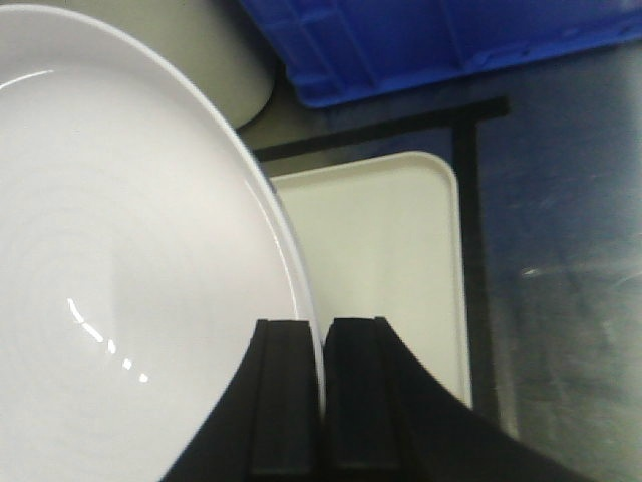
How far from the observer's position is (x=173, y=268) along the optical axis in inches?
6.36

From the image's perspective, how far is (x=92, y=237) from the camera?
17.0 cm

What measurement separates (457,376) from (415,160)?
14.4 cm

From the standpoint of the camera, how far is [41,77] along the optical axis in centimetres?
16.0

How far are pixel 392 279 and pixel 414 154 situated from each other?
0.290 feet

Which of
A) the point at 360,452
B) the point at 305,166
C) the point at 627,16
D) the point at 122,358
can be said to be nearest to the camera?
the point at 360,452

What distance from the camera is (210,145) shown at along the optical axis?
0.146 meters

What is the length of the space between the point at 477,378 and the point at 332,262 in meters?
0.116

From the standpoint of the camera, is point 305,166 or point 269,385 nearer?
point 269,385

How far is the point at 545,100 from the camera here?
32.3 cm

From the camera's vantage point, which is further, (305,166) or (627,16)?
(305,166)

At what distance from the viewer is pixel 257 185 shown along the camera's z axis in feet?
0.438

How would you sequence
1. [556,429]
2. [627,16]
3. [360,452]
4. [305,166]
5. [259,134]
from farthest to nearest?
[259,134], [305,166], [627,16], [556,429], [360,452]

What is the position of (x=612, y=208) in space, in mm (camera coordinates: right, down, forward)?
(159, -8, 270)

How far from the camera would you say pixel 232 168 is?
0.145 m

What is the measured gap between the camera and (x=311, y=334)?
10.5cm

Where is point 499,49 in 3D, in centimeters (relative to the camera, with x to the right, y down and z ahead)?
(12.3, -11.9, 34.2)

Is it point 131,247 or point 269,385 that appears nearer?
point 269,385

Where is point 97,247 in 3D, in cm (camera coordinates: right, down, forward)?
(-7.6, 0.8, 17.0)

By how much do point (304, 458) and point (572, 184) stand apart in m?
0.265

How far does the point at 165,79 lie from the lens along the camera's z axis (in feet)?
0.446

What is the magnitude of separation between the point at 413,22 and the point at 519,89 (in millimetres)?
84
